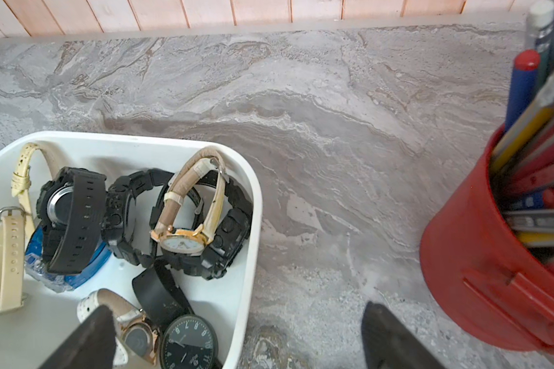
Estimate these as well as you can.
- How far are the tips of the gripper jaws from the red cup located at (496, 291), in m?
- around 0.142 m
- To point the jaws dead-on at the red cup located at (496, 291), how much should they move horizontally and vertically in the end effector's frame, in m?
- 0.124 m to the right / 0.047 m down
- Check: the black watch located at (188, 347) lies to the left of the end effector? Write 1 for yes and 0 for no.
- 1
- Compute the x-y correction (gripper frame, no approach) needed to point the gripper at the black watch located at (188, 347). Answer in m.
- 0.038 m to the left / 0.133 m down
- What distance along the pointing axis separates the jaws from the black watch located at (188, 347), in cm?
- around 7.8 cm
